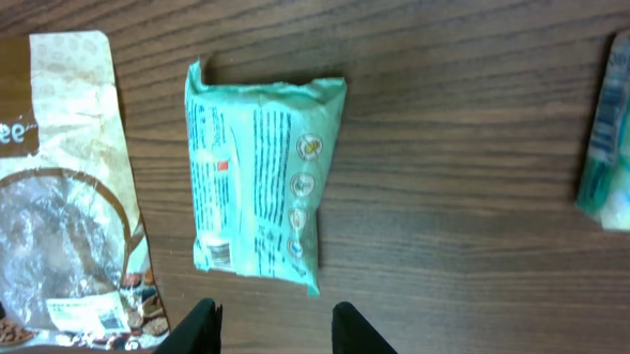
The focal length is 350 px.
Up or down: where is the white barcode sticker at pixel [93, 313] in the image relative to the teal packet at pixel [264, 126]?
Down.
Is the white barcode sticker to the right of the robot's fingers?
No.
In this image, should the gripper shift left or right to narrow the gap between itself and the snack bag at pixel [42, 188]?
Left.
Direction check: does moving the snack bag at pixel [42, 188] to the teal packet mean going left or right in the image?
Right.
